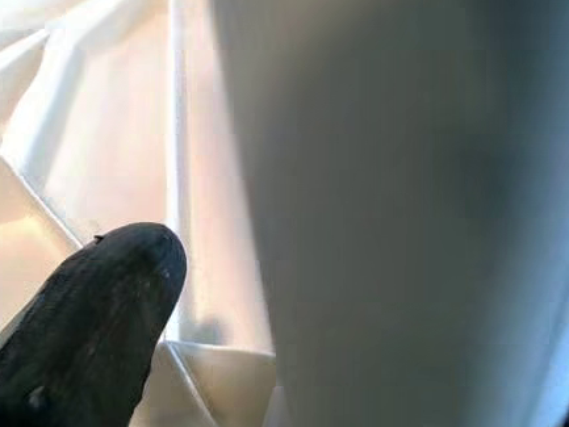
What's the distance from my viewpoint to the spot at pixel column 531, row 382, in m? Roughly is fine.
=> 0.06 meters.
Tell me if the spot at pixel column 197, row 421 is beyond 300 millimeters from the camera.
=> No
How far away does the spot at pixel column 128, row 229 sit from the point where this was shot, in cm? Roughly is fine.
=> Roughly 10 centimeters.
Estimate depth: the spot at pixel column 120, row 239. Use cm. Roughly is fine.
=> Roughly 9 centimeters from the viewpoint.
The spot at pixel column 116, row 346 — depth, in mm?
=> The depth is 73 millimeters.
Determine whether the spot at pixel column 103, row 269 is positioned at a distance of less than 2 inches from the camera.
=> No
